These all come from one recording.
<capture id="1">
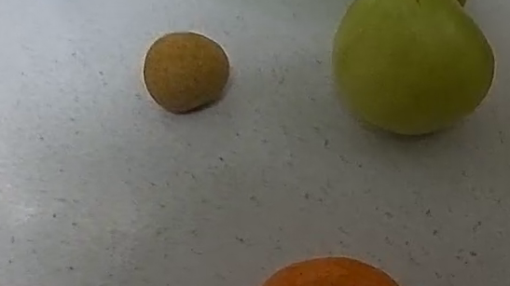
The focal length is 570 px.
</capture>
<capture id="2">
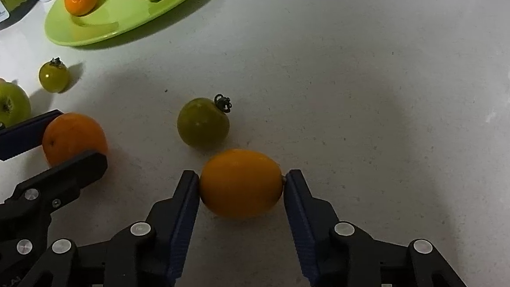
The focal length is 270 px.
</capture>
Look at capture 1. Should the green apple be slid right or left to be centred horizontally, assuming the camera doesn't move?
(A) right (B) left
(B) left
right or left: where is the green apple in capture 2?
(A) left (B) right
(A) left
